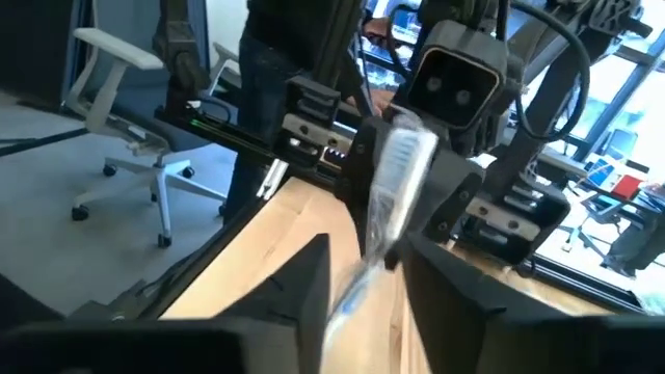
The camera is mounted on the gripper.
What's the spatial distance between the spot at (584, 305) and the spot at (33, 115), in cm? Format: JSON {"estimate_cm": 274.0}
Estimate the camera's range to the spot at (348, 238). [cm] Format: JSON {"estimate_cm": 50.1}
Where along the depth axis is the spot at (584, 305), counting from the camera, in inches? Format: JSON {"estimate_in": 22.4}
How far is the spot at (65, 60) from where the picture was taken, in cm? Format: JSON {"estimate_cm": 208.5}
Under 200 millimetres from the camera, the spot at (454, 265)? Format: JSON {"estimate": true}
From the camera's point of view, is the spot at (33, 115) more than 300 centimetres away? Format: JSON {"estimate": false}
